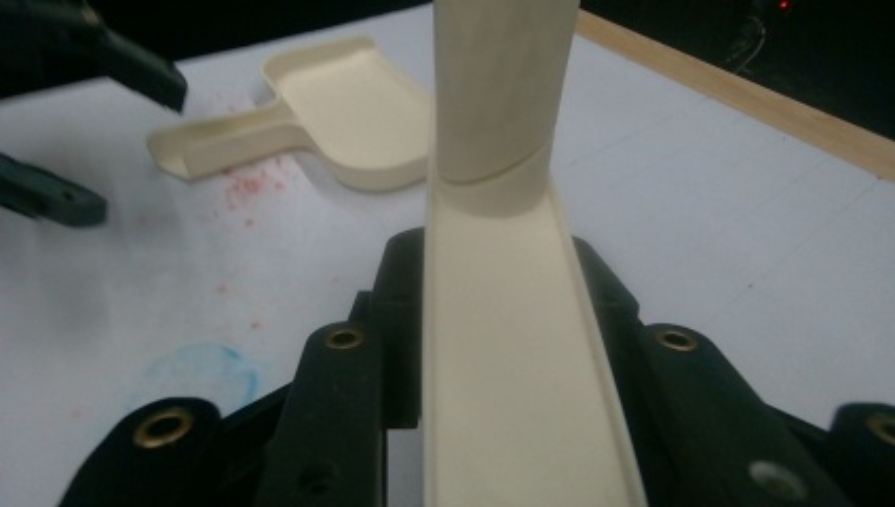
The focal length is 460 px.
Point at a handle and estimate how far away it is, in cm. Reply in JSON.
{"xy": [197, 148], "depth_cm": 25.9}
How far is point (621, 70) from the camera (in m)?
0.379
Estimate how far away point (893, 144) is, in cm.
34.4
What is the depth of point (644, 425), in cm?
6.6
